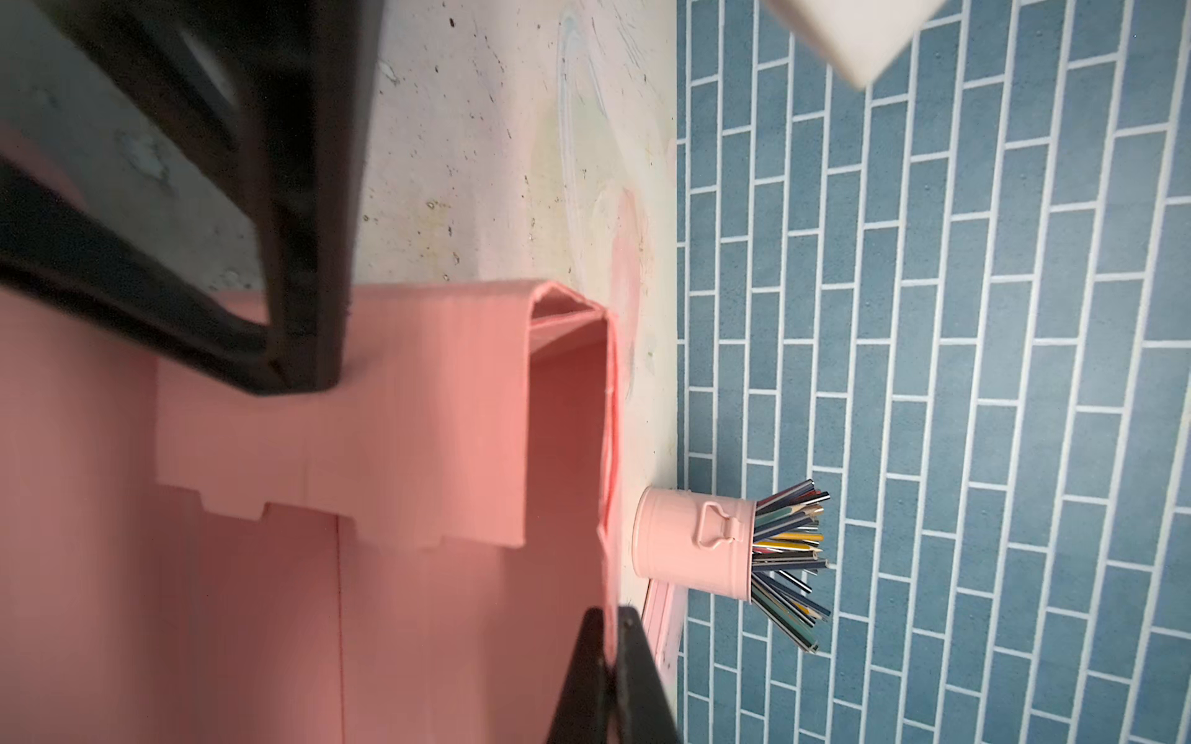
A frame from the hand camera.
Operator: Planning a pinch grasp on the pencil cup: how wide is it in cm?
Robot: 11.3cm
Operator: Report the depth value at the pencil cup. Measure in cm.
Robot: 41.1cm
